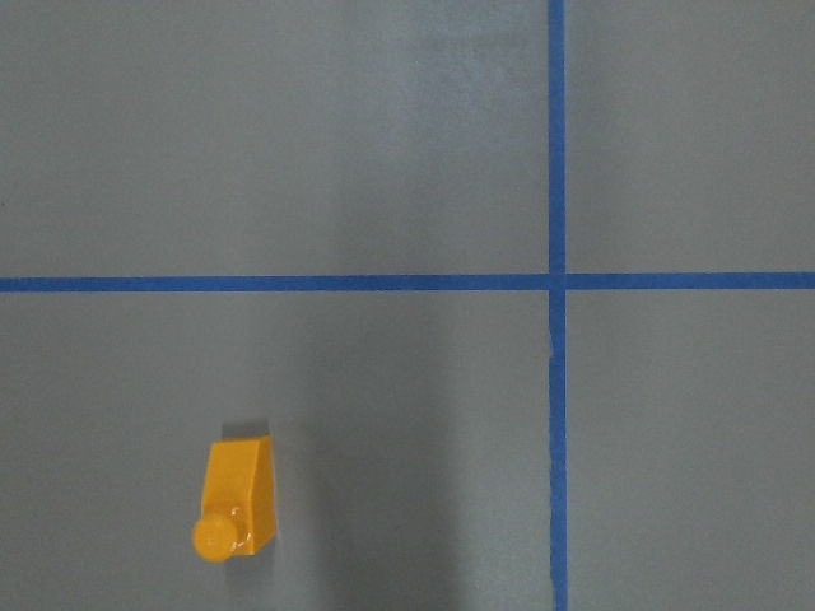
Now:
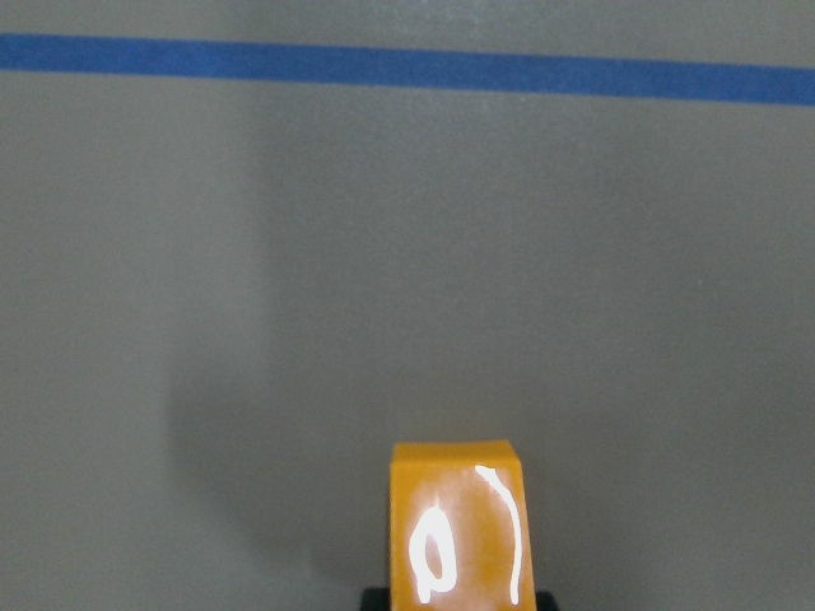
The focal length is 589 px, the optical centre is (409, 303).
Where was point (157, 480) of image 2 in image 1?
[131, 457]
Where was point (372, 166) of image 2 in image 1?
[213, 324]
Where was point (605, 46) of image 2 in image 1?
[303, 271]
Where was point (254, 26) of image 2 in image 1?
[166, 270]
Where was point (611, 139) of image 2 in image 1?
[307, 308]
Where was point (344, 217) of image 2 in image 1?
[202, 345]
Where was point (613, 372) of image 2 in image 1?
[311, 405]
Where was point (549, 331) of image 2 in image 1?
[285, 389]
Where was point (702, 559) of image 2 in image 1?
[351, 484]
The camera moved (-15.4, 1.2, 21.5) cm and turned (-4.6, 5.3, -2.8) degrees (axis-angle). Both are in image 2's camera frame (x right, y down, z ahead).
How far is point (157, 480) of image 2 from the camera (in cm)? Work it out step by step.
In image 1: (131, 457)
Lens distortion: small
Without the rotation = (131, 457) rotated by (4.6, -5.3, 2.8) degrees = (60, 398)
Parallax in x = 60 - 157 = -97 px
Pixels from centre = 60 - 409 = -349 px
Depth = (focal length * move right - pixels from centre * move ahead) / parallax = (589 * (-15.4) - (-349) * 21.5) / (-97) = (-9070.6 - (-7503.5)) / (-97) = -1567.1 / (-97) = 16.2 cm
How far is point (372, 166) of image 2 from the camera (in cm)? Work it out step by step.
In image 1: (213, 324)
Lens distortion: small
Without the rotation = (213, 324) rotated by (4.6, -5.3, 2.8) degrees = (150, 265)
Parallax in x = 150 - 372 = -222 px
Pixels from centre = 150 - 409 = -259 px
Depth = (focal length * move right - pixels from centre * move ahead) / parallax = (589 * (-15.4) - (-259) * 21.5) / (-222) = (-9070.6 - (-5568.5)) / (-222) = -3502.1 / (-222) = 15.8 cm
